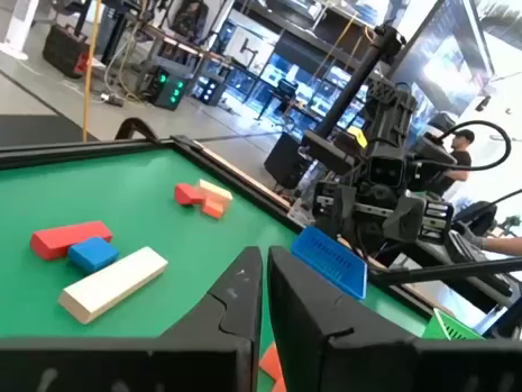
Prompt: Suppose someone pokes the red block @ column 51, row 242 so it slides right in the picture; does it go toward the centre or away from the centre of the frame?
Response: Toward the centre

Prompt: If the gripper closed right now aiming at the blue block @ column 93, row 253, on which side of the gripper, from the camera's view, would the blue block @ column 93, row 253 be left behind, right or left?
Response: Left

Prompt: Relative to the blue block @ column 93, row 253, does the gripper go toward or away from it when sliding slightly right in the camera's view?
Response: Away from

